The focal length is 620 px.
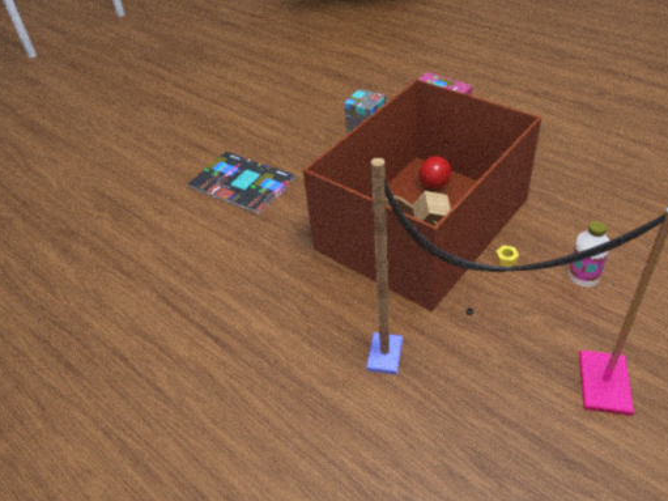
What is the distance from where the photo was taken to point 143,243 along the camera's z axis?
4.641 feet

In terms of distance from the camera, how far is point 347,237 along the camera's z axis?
1245 mm

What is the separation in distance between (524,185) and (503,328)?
0.358m

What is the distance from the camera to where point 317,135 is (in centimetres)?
166.6

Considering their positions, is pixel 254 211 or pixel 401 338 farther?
pixel 254 211

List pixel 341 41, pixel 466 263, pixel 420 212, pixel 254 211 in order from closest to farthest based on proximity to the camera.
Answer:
1. pixel 466 263
2. pixel 420 212
3. pixel 254 211
4. pixel 341 41

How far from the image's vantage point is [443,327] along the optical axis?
1.184 metres

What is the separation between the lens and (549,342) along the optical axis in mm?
1144

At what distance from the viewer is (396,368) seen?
3.650 ft

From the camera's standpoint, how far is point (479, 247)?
1284 mm

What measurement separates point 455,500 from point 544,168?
84.9cm

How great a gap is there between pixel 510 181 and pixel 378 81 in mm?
709

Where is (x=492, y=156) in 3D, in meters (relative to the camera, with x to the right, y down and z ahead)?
(0.356, -0.212, 1.401)

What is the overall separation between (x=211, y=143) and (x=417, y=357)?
87.3 cm

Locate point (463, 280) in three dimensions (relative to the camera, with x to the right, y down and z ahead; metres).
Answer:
(0.261, 0.060, 1.263)

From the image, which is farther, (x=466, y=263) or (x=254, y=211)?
(x=254, y=211)

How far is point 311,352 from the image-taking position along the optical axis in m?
1.167
